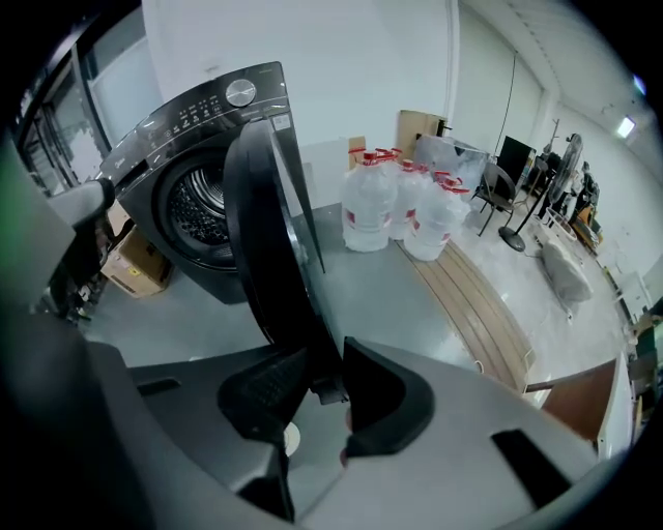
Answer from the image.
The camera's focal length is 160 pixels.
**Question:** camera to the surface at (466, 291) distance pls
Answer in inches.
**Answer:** Around 30.5 in

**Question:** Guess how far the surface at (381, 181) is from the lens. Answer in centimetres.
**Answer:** Around 62.3 cm

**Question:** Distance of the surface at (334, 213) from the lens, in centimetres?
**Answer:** Around 116.8 cm

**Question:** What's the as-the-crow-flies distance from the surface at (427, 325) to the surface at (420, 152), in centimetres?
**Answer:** Around 147.2 cm

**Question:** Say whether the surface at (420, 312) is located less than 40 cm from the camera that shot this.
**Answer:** No

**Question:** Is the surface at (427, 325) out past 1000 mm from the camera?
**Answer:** No

